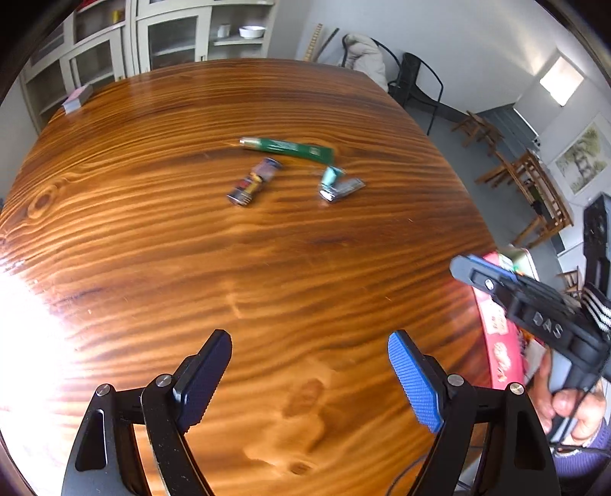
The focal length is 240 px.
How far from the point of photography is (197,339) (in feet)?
0.598

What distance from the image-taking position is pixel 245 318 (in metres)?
0.201

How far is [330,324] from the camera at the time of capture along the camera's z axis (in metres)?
0.219

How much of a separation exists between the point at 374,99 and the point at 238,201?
18.60 inches

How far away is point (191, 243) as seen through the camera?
0.698ft

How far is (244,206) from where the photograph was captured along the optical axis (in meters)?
0.244

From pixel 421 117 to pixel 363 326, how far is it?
2935 millimetres

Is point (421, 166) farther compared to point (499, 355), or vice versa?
point (421, 166)

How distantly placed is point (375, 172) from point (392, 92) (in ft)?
7.291

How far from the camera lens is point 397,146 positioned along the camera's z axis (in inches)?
14.93

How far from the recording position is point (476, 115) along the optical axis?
199.3 cm

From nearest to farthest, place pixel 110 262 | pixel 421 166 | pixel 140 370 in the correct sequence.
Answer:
1. pixel 140 370
2. pixel 110 262
3. pixel 421 166

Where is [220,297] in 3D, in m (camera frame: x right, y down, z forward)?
(-0.080, 0.026, 0.202)

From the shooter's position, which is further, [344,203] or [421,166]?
[421,166]

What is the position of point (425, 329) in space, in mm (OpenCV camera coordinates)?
(135, 70, 243)

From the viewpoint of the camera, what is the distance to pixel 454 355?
0.240 meters

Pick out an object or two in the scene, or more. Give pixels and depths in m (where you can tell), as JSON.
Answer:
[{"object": "green tube", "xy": [290, 148], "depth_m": 0.276}, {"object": "small pink-and-grey box", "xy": [78, 98]}, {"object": "teal tag", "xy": [331, 177], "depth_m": 0.261}, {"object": "small clear vial", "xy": [254, 182]}, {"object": "pink tin", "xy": [500, 343], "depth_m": 0.236}]

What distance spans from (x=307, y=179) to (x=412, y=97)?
212.3 centimetres
